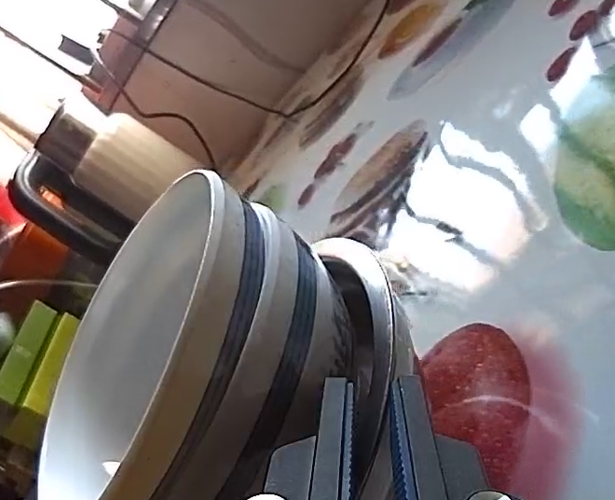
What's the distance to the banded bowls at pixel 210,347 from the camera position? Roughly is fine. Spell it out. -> eleven centimetres
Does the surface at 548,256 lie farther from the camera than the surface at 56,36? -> no
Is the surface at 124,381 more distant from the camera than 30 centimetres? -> no
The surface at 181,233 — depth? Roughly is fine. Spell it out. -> eighteen centimetres
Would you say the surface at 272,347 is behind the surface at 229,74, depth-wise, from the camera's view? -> no
